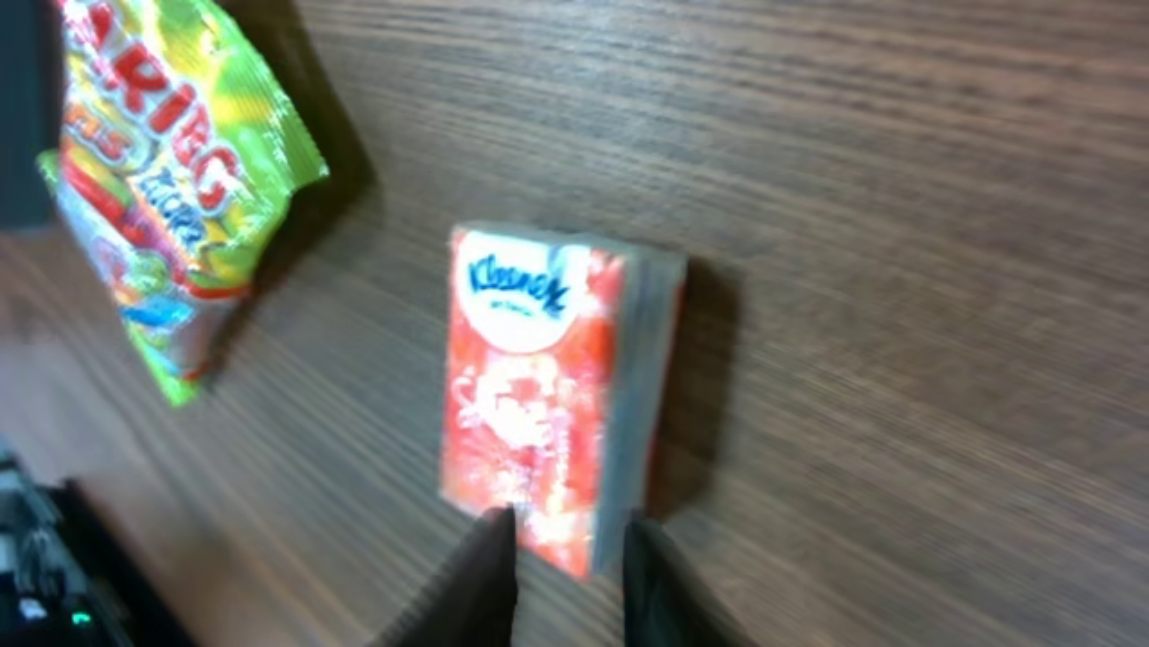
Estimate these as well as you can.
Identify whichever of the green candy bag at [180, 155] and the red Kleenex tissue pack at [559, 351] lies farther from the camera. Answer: the green candy bag
